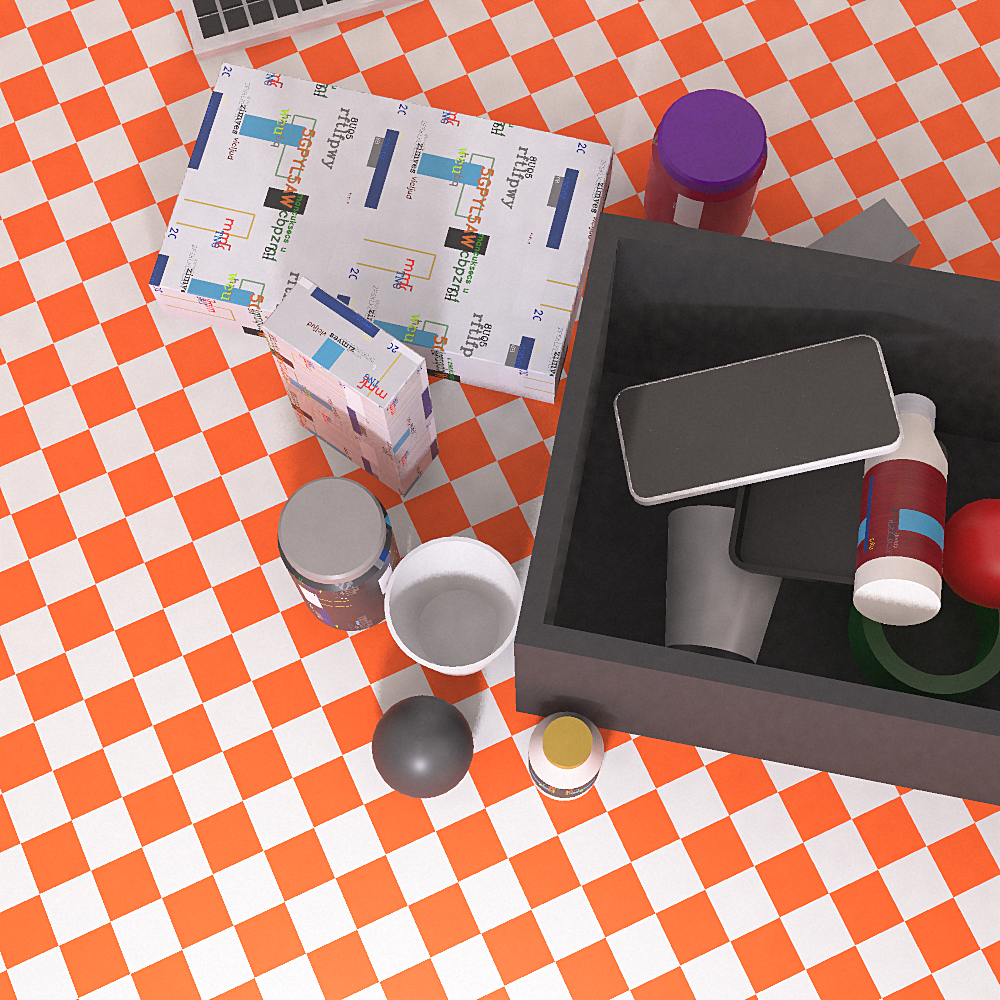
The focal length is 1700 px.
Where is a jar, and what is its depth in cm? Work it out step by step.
Location: (338, 551)
Endpoints: (292, 578), (391, 528)
Size in the image = √((391 - 292)² + (578 - 528)²) = 111 px
True size ≈ 6.7 cm
Distance = focal length · true size / size in the image = 1700 · 6.7 / 111 = 102.6 cm
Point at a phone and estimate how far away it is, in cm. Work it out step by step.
Location: (757, 420)
Endpoints: (622, 449), (891, 390)
Size in the image = √((891 - 622)² + (449 - 390)²) = 275 px
True size ≈ 15.9 cm
Distance = focal length · true size / size in the image = 1700 · 15.9 / 275 = 98.3 cm
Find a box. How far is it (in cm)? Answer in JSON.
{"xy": [388, 224], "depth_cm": 117.1}
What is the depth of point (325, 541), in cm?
101.9
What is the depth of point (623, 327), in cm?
111.1
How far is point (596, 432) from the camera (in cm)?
118.0
